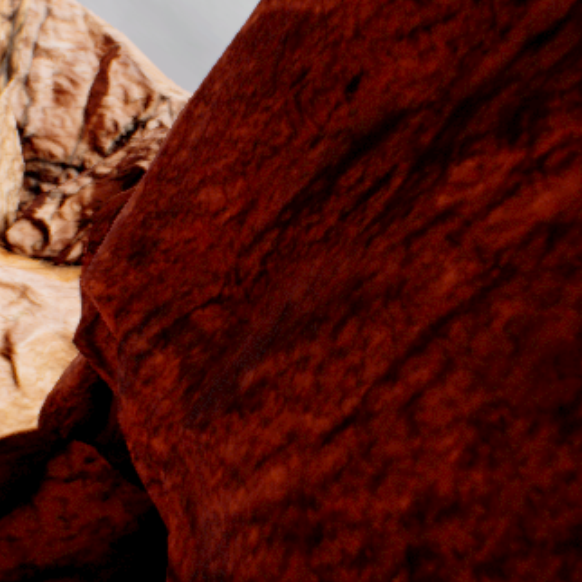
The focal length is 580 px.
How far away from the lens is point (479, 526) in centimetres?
177

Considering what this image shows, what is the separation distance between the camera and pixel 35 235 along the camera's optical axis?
26.9 m

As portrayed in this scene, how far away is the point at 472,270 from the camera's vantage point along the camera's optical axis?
2108 mm

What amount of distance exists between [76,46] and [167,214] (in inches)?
1593

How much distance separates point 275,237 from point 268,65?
1064 millimetres

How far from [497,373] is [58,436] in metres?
13.1

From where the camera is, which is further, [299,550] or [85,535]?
[85,535]

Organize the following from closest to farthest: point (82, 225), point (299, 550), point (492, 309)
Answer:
point (492, 309) < point (299, 550) < point (82, 225)

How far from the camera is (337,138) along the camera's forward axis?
9.89ft

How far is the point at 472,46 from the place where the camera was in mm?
2558

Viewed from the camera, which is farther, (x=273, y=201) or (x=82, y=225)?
(x=82, y=225)

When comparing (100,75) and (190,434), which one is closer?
(190,434)

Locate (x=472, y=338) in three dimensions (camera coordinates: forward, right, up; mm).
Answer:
(2007, 649, -166)

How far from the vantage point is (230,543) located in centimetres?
249

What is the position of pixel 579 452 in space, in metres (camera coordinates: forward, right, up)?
(1.66, 0.86, -0.48)

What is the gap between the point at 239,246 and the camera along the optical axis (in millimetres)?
3512

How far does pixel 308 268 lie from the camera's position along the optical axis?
9.23ft

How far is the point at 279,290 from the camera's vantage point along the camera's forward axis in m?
3.08

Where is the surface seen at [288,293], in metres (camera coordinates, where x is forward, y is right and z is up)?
(2.96, 0.00, -0.01)

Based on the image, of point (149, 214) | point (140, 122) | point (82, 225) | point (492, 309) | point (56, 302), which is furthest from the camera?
point (140, 122)

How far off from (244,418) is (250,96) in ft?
6.39

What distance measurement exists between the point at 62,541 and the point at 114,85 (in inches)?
1080

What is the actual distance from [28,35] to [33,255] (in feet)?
64.9
